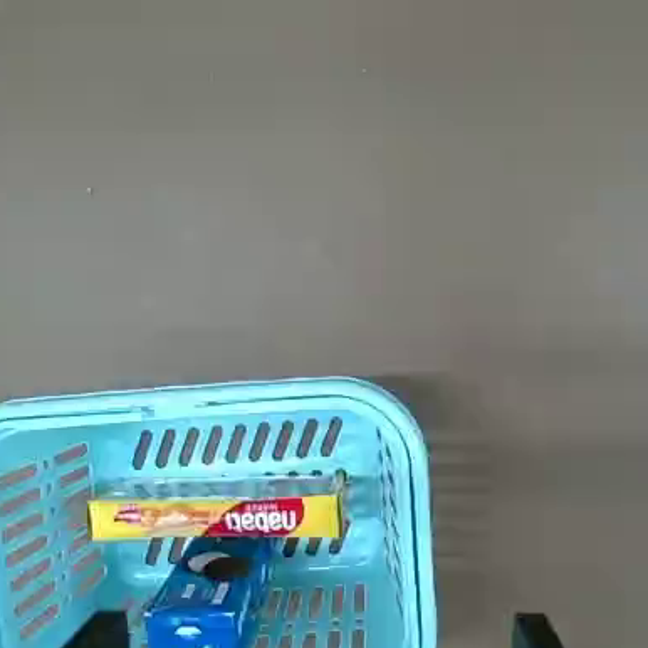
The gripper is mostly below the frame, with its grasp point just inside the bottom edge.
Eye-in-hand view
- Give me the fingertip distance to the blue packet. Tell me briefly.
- The gap is 311 mm.
